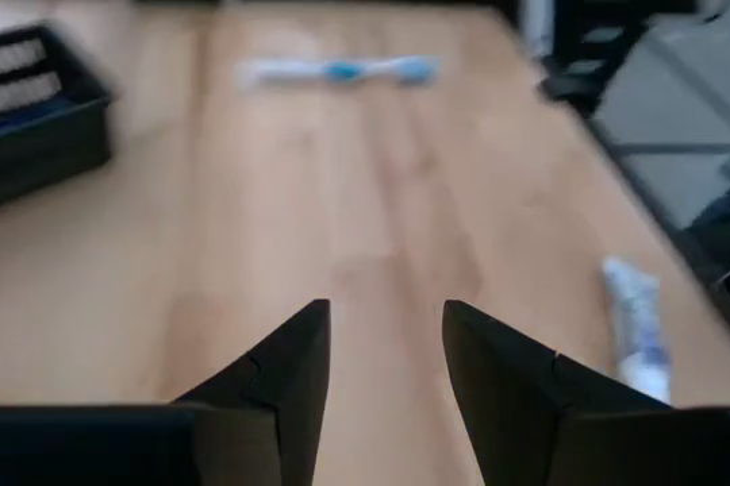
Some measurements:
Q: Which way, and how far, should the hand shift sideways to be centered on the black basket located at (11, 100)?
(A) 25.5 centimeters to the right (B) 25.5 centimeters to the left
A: B
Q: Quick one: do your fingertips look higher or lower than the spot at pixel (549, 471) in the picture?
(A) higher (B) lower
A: A
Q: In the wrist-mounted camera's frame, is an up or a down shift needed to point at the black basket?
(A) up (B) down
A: A
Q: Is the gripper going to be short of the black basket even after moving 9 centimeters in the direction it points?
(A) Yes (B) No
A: A
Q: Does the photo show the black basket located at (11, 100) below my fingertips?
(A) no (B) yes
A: A
